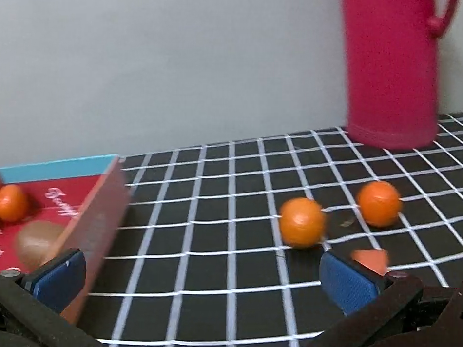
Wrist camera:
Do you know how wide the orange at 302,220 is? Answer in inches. Looks like 1.4 in.
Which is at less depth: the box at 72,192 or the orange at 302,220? The closer one is the orange.
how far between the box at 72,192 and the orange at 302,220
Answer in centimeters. It comes to 25.6 cm.
